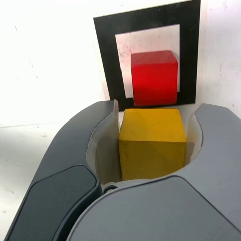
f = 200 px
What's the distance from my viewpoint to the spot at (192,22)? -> 7 in, roughly.
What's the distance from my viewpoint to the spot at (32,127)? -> 10 in, roughly.
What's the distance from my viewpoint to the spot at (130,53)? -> 8 in, roughly.
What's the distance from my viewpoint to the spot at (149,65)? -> 7 in, roughly.
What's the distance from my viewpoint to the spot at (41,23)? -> 7 in, roughly.
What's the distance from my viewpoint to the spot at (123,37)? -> 8 in, roughly.
